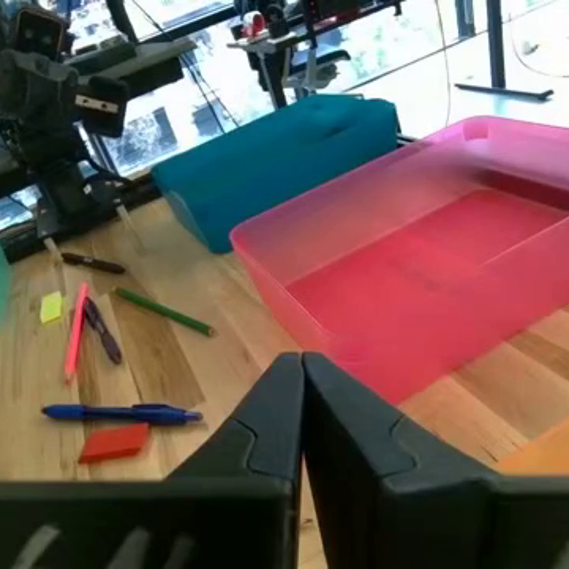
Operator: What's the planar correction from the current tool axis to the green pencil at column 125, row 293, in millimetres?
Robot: 144mm left, then 132mm down
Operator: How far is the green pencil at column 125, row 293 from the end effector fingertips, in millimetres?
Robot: roughly 433mm
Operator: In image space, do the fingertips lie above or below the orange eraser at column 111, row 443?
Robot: above
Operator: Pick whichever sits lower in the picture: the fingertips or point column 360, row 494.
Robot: point column 360, row 494
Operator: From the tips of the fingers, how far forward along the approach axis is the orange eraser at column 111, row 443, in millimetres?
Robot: roughly 188mm
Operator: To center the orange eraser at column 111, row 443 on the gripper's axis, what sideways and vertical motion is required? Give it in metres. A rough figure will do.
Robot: 0.11m left, then 0.16m down
